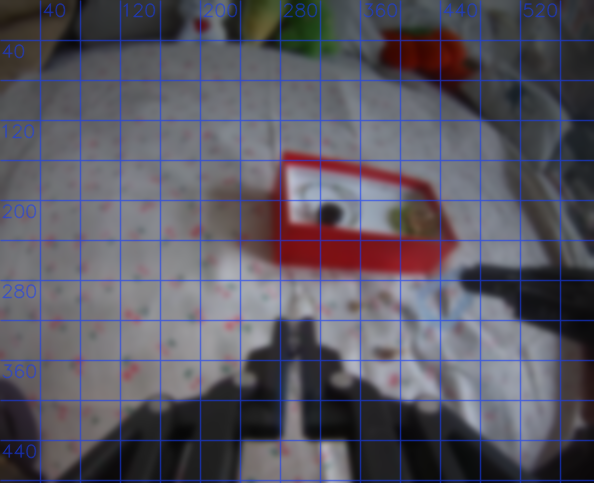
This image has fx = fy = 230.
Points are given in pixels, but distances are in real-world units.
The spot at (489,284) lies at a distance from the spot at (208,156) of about 306 mm.
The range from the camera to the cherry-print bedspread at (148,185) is 249 mm.
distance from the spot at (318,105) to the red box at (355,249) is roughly 294 mm
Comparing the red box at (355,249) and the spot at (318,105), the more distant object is the spot at (318,105).
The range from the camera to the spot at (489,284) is 162 mm.
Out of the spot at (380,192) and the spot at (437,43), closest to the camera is the spot at (380,192).
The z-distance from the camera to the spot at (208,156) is 293 mm.
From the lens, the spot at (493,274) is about 163 mm away.
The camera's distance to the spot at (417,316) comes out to 250 mm.
